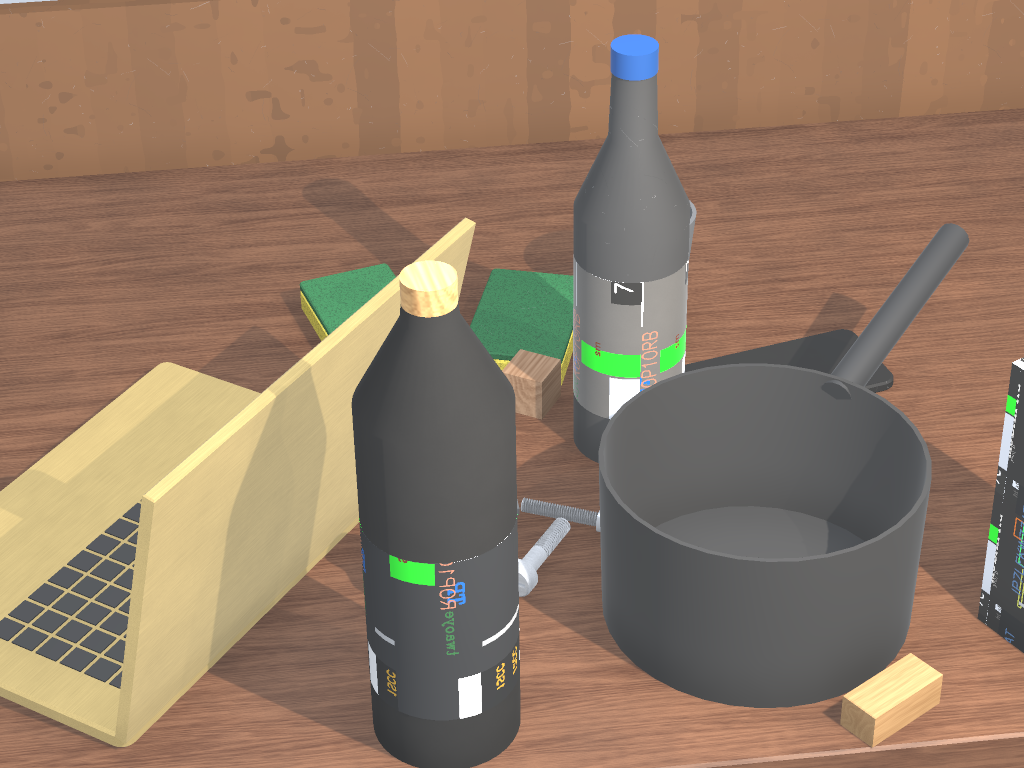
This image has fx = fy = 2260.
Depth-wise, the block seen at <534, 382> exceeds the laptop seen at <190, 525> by 0.33 m.
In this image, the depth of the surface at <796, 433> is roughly 1.46 m.
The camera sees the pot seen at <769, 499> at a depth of 1.50 m.
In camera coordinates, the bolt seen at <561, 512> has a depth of 1.49 m.
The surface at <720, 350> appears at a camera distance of 1.66 m.
